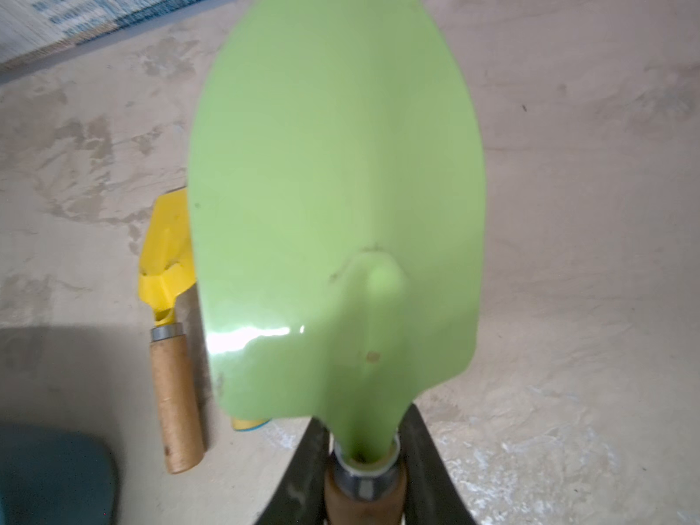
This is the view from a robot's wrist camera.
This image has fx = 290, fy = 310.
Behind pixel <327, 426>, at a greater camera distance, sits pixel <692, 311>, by 6.8 centimeters.
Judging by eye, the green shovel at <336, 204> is 6.3 centimeters from the camera.
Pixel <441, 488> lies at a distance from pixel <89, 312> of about 31.3 centimeters.
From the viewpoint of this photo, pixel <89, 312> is 26.2 centimeters away.
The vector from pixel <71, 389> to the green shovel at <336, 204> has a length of 31.3 centimeters.
